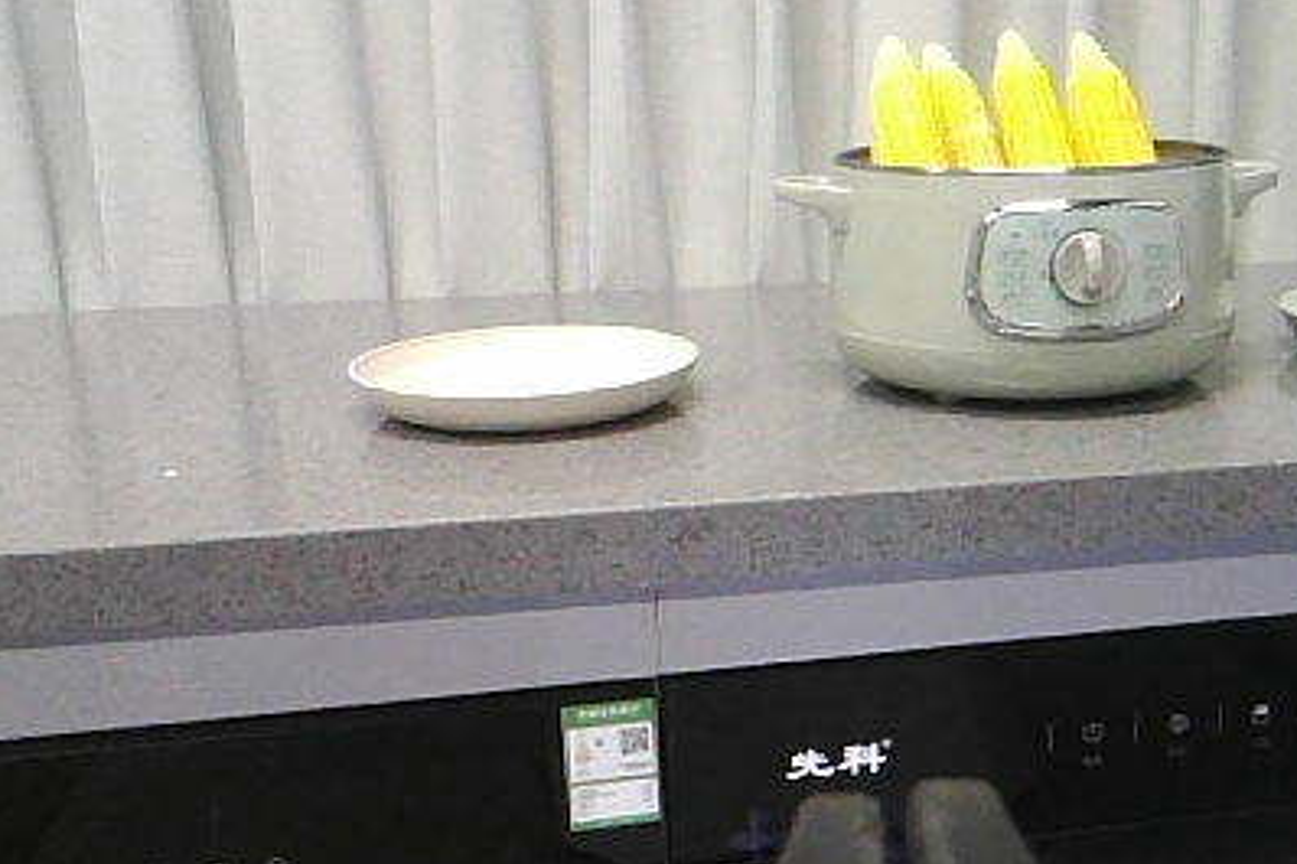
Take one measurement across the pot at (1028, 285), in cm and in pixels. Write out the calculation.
Actual size ~ 12.0 cm
Edge pixels: (1026, 170), (1031, 395)
Size in pixels = sqrt((1031 - 1026)**2 + (395 - 170)**2) = 225 px
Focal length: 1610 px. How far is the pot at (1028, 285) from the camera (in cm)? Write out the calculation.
Depth = focal length * actual size / size in pixels = 1610 * 12.0 / 225 = 85.9 cm
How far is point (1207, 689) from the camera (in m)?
0.839
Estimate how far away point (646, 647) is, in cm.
76.7
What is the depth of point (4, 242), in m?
1.238
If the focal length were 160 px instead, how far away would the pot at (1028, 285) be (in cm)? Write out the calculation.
Depth = focal length * actual size / size in pixels = 160 * 12.0 / 225 = 8.5 cm
